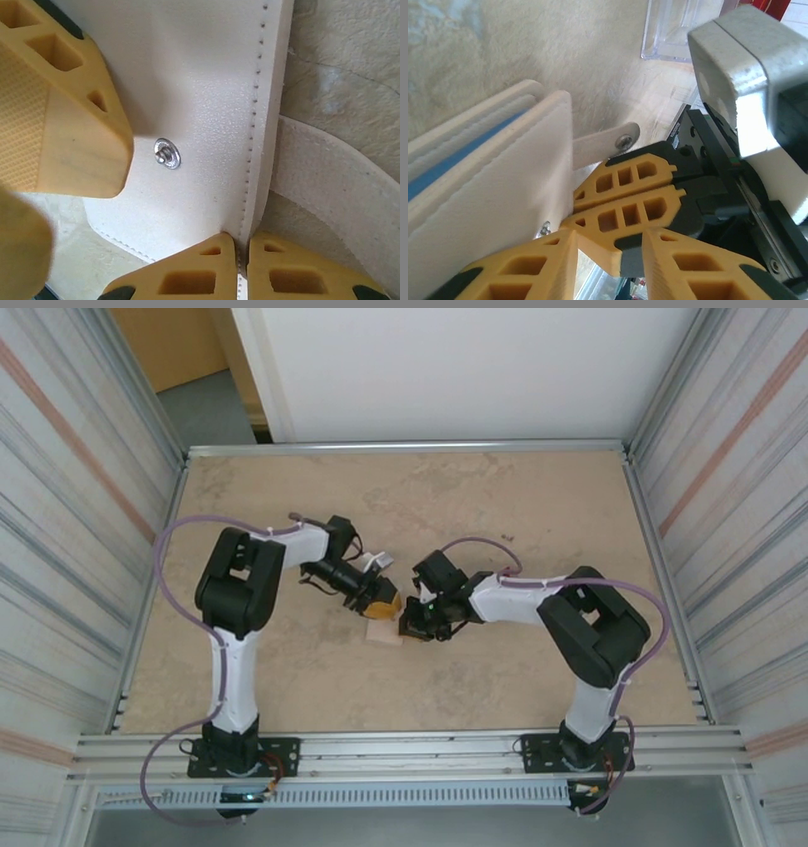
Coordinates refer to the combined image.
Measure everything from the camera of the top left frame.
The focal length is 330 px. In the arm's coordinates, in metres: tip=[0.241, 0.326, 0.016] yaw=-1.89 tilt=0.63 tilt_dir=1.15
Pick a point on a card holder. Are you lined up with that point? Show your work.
Card holder: pixel (203, 41)
Where the gripper would land if lowered straight down: (258, 234)
Offset right in the picture ≈ -0.009 m
Offset up in the picture ≈ 0.057 m
Picture right, in the arm's axes = (cos(yaw), sin(yaw)) = (cos(-1.89), sin(-1.89)) = (-0.314, -0.949)
Picture up, in the arm's axes = (-sin(yaw), cos(yaw)) = (0.949, -0.314)
Move = offset right * picture right + offset up * picture up = -0.009 * (-0.314, -0.949) + 0.057 * (0.949, -0.314) = (0.057, -0.009) m
New position = tip + move = (0.241, 0.326) + (0.057, -0.009) = (0.298, 0.317) m
Distance to move = sqrt(0.057^2 + (-0.009)^2) = 0.058 m
Lined up (within 0.02 m)? 0.058 >= 0.02, so no
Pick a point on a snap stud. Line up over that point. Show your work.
Snap stud: pixel (168, 154)
Where the gripper would land if lowered straight down: (258, 234)
Offset right in the picture ≈ -0.025 m
Offset up in the picture ≈ 0.024 m
Picture right, in the arm's axes = (cos(yaw), sin(yaw)) = (cos(-1.89), sin(-1.89)) = (-0.314, -0.949)
Picture up, in the arm's axes = (-sin(yaw), cos(yaw)) = (0.949, -0.314)
Move = offset right * picture right + offset up * picture up = -0.025 * (-0.314, -0.949) + 0.024 * (0.949, -0.314) = (0.031, 0.016) m
New position = tip + move = (0.241, 0.326) + (0.031, 0.016) = (0.272, 0.342) m
Distance to move = sqrt(0.031^2 + 0.016^2) = 0.035 m
Lined up already (within 0.02 m)? 0.035 >= 0.02, so no
